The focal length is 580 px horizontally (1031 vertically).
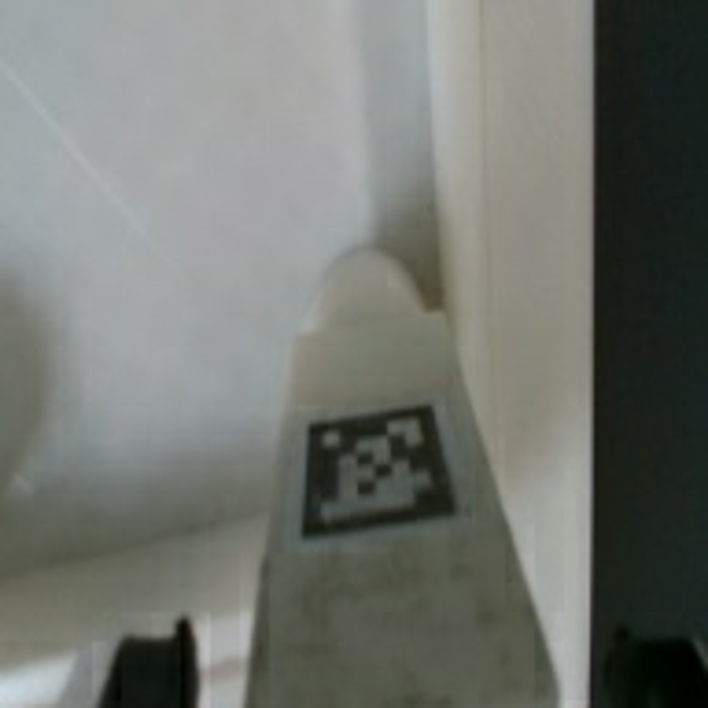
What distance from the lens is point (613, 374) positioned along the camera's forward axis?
14.9 cm

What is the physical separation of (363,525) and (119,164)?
9.0 cm

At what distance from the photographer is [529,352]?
0.12 meters

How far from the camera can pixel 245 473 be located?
0.494 ft

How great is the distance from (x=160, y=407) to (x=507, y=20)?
0.315 feet

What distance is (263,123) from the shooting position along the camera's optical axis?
5.32 inches

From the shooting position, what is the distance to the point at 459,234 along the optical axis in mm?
115

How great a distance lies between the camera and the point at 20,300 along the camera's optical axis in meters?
0.14

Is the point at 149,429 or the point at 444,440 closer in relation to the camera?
the point at 444,440

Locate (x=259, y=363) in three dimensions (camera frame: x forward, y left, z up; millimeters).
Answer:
(145, 23, -1)

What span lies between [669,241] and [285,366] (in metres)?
0.10

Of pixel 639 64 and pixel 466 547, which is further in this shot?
pixel 639 64

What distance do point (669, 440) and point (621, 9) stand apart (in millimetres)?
64

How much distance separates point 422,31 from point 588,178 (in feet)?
0.14

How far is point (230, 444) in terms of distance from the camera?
149mm

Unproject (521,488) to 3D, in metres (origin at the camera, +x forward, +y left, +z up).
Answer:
(0.126, -0.036, -0.016)

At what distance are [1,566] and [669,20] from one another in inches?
7.12

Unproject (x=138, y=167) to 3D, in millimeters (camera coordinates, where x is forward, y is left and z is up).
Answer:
(136, 50, 24)

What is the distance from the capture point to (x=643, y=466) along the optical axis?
154mm

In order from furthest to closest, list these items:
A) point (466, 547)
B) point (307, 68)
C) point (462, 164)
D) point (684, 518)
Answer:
point (684, 518) → point (307, 68) → point (462, 164) → point (466, 547)

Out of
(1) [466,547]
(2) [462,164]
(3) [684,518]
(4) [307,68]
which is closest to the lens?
(1) [466,547]

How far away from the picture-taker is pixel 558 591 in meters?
0.13

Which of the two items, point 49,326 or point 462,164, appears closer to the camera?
point 462,164
